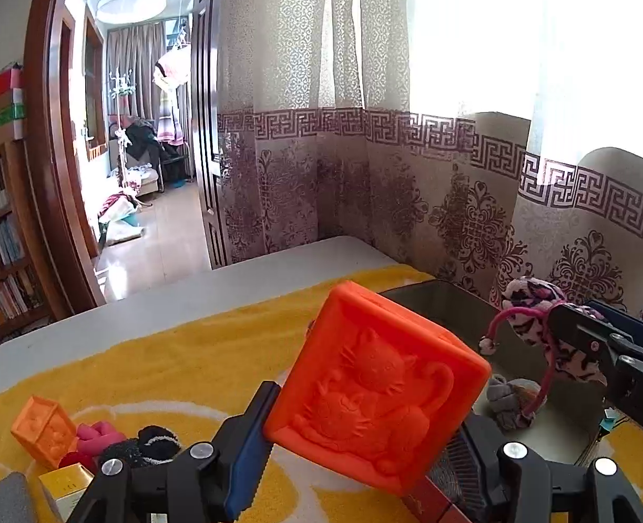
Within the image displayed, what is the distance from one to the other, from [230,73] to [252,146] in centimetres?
20.7

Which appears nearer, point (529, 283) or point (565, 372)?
point (565, 372)

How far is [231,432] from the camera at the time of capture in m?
0.08

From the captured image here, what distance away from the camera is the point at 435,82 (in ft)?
1.21

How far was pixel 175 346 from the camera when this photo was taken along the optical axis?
1.172ft

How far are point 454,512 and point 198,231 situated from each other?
2854 millimetres

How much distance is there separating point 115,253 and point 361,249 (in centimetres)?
269.3

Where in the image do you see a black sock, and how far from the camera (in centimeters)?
(156, 443), 20.8 centimeters

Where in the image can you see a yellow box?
[67, 482]

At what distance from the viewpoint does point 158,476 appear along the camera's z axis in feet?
0.20

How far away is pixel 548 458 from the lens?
0.18m

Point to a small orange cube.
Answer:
(43, 427)

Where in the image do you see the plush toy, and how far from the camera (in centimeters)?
(535,298), 16.2 centimeters

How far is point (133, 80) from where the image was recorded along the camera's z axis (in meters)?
3.22

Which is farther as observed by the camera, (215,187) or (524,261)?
(215,187)

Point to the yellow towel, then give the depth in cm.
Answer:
(196, 353), 34.4 cm

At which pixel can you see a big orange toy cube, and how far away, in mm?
(377,395), 79 mm

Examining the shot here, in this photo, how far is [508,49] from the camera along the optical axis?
0.30 metres

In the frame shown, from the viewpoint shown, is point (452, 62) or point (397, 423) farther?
point (452, 62)

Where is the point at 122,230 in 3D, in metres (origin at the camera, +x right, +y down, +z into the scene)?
(-1.897, -0.353, 2.655)

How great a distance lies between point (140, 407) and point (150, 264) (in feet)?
7.40

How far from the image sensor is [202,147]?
130.7 centimetres

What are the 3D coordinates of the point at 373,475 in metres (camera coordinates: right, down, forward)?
(0.014, 0.060, 0.076)
